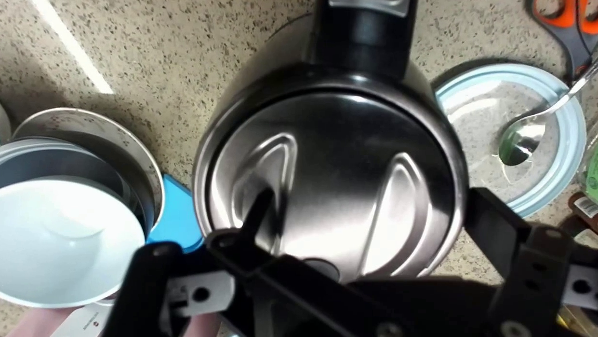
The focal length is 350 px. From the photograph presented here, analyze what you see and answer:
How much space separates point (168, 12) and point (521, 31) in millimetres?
342

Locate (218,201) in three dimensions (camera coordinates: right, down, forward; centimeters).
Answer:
(-3.5, 1.5, 15.6)

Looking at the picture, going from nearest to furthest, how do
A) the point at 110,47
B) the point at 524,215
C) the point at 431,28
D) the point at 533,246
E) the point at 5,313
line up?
the point at 533,246, the point at 431,28, the point at 110,47, the point at 524,215, the point at 5,313

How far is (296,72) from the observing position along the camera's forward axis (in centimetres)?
13.3

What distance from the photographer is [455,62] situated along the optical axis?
0.351 m

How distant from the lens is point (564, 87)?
343 mm

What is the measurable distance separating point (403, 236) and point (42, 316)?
1.226ft

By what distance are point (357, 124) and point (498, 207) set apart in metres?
0.064

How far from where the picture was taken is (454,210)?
0.151m

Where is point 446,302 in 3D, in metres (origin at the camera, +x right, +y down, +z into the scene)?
(0.037, 0.034, 0.089)

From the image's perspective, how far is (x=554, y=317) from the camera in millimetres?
73

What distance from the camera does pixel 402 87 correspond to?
13.3 cm

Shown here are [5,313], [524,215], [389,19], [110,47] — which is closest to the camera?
[389,19]

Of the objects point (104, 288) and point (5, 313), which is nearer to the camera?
point (104, 288)

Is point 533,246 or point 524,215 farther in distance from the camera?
point 524,215

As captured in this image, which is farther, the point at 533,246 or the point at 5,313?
the point at 5,313

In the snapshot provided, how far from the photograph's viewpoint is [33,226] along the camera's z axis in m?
0.366

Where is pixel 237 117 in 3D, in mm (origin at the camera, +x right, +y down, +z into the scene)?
(-24, -20, 141)

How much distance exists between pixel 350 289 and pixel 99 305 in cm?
38.9

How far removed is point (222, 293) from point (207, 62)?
300 mm

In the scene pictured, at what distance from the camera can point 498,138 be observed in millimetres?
380

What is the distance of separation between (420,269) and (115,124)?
1.092 feet

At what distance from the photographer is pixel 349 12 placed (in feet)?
0.420
